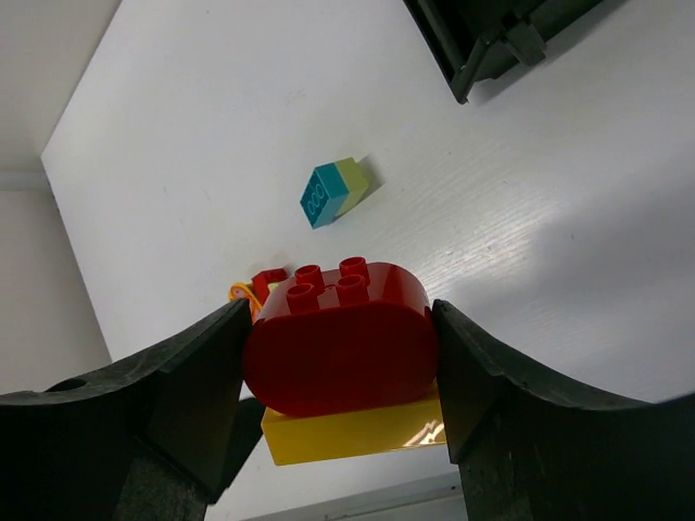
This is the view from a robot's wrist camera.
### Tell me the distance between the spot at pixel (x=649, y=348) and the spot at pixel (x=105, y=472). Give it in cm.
~32.1 cm

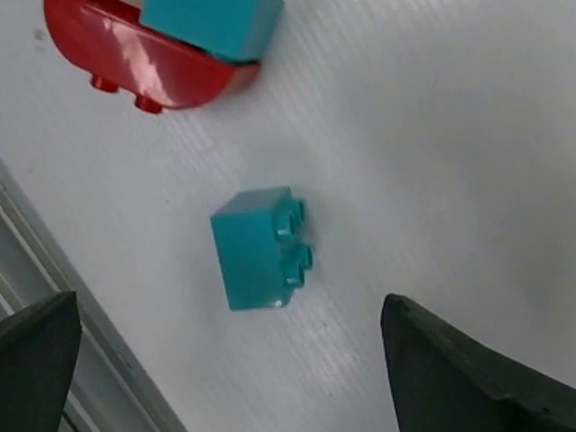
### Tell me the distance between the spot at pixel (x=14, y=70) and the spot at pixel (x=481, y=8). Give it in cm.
~16.2 cm

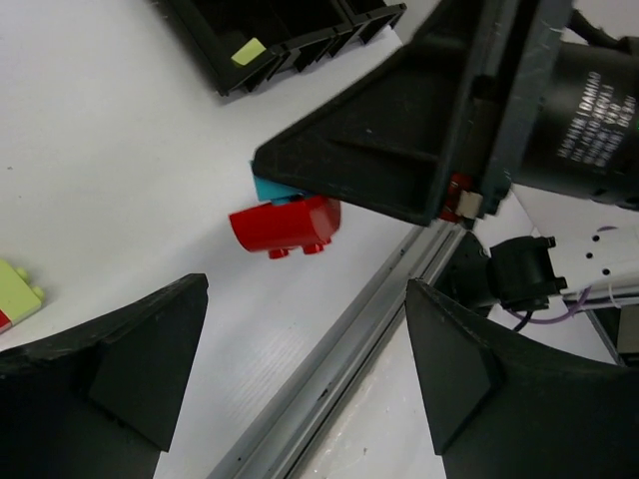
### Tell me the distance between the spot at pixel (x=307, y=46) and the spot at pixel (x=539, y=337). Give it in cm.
~59.4 cm

